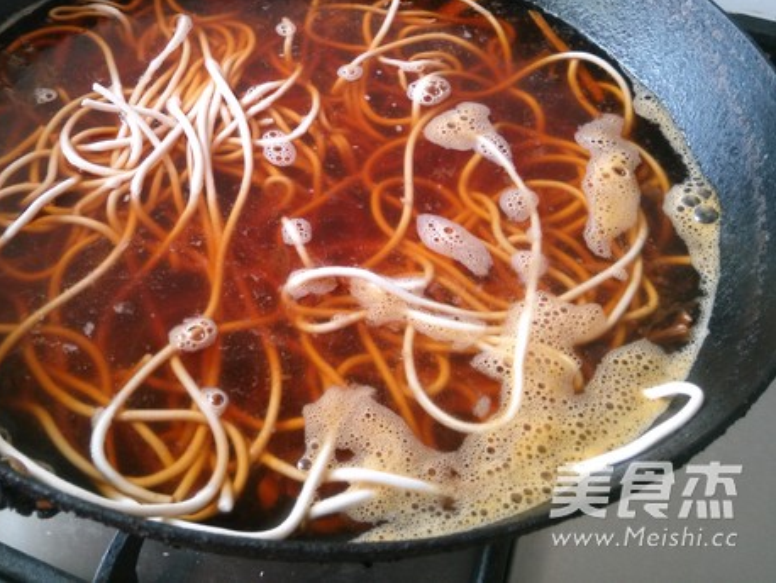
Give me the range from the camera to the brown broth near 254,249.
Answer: about 0.426 meters
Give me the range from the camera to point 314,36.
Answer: about 0.495 meters
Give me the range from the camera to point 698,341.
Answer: about 0.411 meters
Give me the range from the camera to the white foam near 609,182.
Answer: about 0.448 meters
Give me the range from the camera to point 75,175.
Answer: about 0.445 meters
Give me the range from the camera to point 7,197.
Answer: about 0.439 meters
